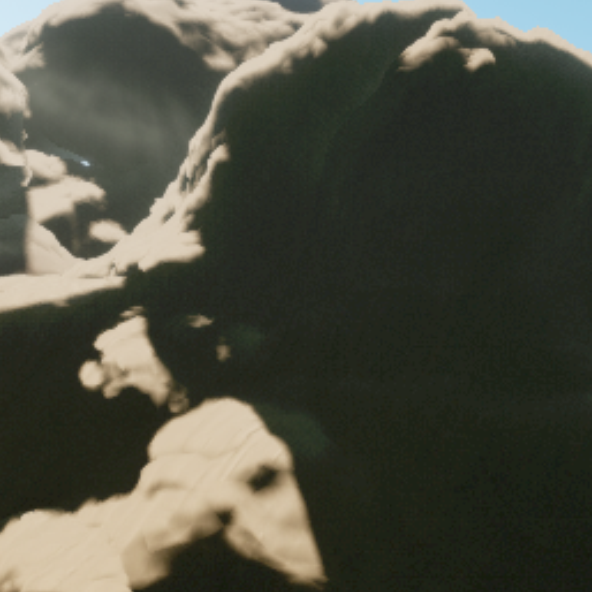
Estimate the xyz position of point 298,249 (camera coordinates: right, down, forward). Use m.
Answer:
(0.34, -2.86, 43.26)

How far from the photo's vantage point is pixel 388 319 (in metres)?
42.5

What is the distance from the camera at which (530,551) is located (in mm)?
36506

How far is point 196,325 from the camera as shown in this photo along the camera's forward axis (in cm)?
3924

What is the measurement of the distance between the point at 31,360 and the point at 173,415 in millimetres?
8140

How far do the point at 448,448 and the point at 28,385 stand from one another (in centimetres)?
2113

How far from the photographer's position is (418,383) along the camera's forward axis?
40085 mm

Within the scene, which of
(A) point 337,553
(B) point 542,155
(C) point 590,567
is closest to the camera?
(A) point 337,553

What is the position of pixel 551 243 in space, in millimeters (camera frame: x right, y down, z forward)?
(15236, -3208, 42124)

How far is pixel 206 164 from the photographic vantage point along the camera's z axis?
146 ft

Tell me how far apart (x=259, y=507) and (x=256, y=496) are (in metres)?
0.53

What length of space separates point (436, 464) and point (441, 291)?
10.5 meters

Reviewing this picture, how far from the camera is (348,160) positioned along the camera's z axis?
3957 cm

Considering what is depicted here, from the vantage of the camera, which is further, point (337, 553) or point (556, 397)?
point (556, 397)

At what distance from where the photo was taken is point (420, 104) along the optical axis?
36.9m

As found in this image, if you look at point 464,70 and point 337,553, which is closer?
point 337,553

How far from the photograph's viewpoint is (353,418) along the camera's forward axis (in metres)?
38.6

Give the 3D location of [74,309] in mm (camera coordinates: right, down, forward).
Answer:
(-11243, 493, 39993)

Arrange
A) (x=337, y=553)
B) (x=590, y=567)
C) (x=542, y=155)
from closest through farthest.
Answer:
1. (x=337, y=553)
2. (x=590, y=567)
3. (x=542, y=155)

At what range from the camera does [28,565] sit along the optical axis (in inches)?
1257

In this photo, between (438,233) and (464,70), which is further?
(438,233)

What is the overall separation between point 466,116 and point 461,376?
48.1 ft

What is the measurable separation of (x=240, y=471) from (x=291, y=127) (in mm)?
18924
